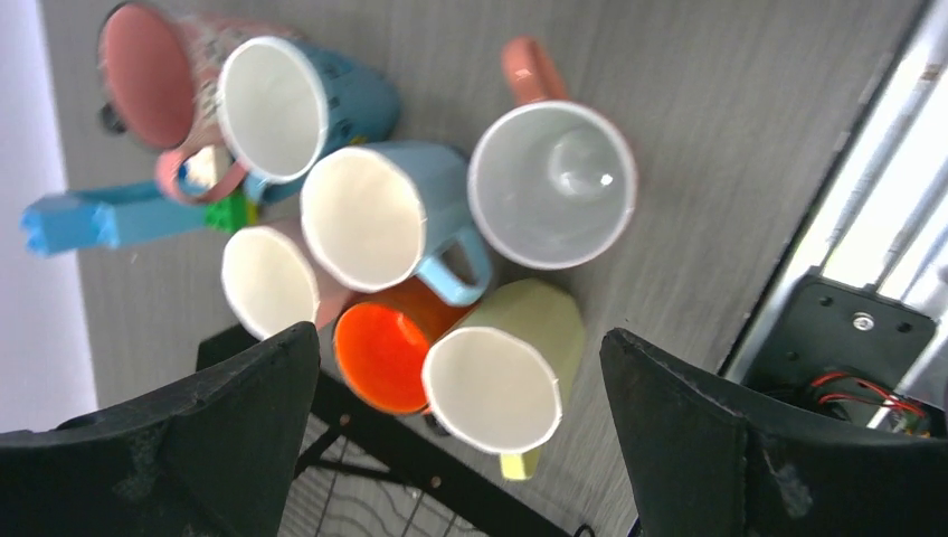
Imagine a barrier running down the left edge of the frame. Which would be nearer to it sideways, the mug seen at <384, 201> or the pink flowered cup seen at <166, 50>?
the pink flowered cup
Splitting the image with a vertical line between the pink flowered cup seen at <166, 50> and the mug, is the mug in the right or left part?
right
